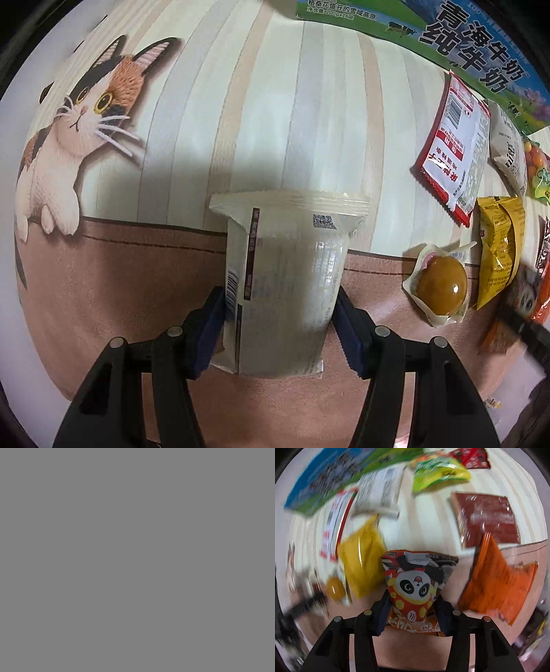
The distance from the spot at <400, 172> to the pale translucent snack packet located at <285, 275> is 10 centimeters.
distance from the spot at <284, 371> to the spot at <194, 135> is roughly 14 centimeters
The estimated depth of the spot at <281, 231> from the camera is 9 centimeters.
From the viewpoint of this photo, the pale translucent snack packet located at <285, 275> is 9 centimeters away.
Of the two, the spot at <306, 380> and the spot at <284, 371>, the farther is the spot at <306, 380>.
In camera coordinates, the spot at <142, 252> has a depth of 11 centimeters.
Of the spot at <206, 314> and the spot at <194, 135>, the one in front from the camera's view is the spot at <206, 314>.
